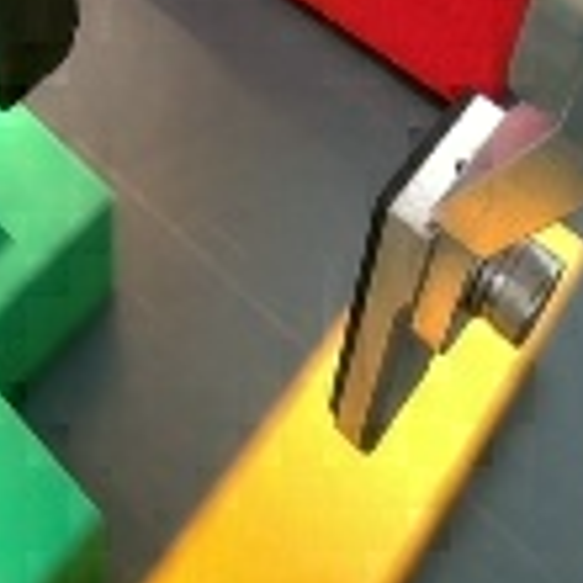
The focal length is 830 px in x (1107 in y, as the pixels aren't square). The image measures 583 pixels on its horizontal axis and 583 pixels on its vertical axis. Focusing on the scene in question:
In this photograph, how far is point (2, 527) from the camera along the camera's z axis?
6.86 inches

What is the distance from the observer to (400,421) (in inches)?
7.71

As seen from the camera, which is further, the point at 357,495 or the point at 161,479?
the point at 161,479

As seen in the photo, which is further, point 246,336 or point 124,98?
point 124,98

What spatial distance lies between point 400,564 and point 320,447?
0.026 meters

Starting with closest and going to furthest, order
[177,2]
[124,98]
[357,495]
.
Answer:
1. [357,495]
2. [124,98]
3. [177,2]

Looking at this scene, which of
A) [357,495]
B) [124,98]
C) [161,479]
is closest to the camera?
[357,495]

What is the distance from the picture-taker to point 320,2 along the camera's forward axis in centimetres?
31.8

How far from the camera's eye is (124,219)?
0.263 m

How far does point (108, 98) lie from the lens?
0.289 metres

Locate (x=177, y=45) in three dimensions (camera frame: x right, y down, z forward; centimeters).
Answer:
(-4.2, -6.8, 30.7)

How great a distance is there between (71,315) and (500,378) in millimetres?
116

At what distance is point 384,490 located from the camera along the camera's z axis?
0.614ft

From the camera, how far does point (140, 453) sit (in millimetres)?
223

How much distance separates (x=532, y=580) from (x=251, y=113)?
0.478 feet

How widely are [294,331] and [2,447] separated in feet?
0.318

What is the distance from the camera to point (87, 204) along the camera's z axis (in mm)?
224

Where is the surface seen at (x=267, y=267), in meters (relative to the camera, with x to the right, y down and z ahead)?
(-0.008, -0.005, 0.262)

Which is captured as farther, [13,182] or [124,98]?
[124,98]

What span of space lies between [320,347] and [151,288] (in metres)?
0.053

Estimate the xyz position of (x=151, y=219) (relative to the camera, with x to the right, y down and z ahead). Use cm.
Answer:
(-4.5, -1.7, 26.5)

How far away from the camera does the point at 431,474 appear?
0.626ft

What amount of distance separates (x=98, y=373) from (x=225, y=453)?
0.041 meters
